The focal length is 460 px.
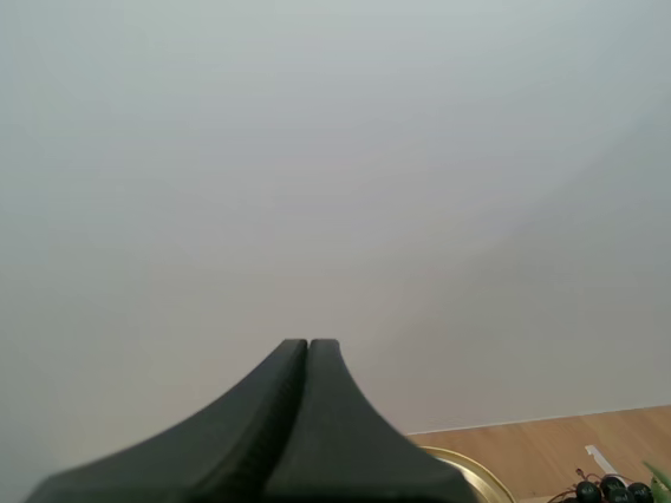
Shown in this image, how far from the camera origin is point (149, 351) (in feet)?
1.839

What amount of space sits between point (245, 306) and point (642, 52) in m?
0.519

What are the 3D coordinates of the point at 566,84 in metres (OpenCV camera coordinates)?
(0.247, -0.179, 0.473)

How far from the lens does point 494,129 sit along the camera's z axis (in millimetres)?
487

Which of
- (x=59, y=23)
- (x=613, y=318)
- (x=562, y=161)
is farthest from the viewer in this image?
(x=613, y=318)

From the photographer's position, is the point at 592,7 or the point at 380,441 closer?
the point at 380,441

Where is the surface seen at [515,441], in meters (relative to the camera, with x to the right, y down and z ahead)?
(0.224, 0.236, 0.560)

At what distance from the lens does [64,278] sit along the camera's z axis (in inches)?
20.79

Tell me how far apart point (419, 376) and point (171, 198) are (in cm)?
36.2

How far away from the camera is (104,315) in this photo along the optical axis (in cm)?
54.6

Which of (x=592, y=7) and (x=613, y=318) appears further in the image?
(x=613, y=318)

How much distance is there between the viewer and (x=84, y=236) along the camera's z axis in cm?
51.4

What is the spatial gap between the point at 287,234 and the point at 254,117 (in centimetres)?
13.1

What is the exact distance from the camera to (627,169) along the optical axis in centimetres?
50.3

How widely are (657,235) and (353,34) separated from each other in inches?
16.77

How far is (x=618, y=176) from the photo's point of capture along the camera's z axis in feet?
1.660

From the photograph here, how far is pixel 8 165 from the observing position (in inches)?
19.16

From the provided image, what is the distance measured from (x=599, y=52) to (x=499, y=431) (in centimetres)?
46.3

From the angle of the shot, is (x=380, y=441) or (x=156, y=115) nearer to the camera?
(x=380, y=441)

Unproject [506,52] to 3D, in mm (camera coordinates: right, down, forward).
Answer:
(177, -207, 461)

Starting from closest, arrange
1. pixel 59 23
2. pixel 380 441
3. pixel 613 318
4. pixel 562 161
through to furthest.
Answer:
pixel 380 441 < pixel 59 23 < pixel 562 161 < pixel 613 318

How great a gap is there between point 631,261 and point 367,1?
1.408 feet

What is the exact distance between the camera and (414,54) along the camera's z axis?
0.460 meters
